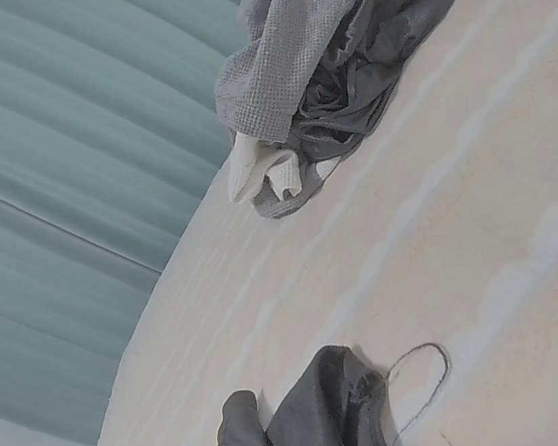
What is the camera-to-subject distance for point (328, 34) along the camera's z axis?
259 millimetres

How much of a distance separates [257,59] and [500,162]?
183mm

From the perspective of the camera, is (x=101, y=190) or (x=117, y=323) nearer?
(x=101, y=190)

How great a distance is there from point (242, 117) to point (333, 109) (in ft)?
0.217

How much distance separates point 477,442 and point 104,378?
233.7 centimetres

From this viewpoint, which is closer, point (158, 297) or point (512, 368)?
point (512, 368)

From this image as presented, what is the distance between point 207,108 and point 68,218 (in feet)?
2.630

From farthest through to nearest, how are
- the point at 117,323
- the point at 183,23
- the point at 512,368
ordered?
the point at 117,323 > the point at 183,23 > the point at 512,368

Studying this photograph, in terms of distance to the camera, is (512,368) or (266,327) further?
(266,327)

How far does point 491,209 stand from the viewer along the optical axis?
12.3 centimetres

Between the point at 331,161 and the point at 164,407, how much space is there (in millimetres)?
362

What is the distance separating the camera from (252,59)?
274 millimetres

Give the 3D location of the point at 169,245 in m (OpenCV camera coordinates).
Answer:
(-0.524, 0.092, 1.698)

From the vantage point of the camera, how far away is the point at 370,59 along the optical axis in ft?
0.905

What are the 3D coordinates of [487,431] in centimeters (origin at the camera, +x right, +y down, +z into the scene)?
(6.0, 5.8, 7.7)

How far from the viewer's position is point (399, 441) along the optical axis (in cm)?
10.1

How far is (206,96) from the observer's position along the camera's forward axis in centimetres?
148.4

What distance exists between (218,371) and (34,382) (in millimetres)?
2314

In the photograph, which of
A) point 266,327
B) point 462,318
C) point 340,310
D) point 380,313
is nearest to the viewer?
point 462,318

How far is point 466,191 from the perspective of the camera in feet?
0.466

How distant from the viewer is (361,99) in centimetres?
26.4

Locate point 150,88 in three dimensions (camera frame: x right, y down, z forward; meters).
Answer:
(-0.525, -0.559, 1.448)

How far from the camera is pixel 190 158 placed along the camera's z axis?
5.144 feet
